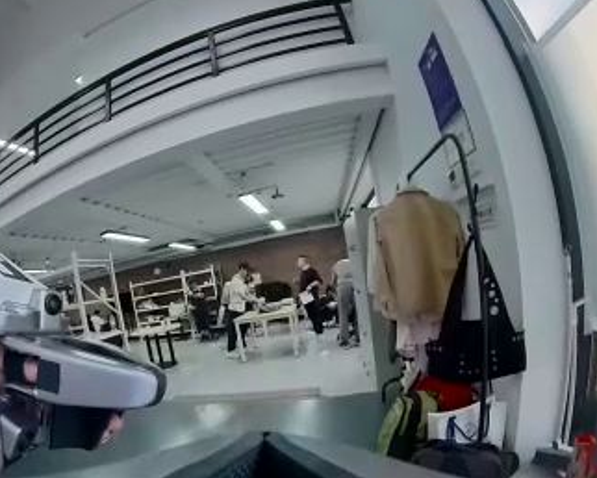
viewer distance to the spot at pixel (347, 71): 2.34 m
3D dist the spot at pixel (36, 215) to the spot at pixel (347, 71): 4.05 m
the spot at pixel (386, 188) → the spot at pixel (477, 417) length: 2.55 m
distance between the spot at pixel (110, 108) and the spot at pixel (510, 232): 3.90 m
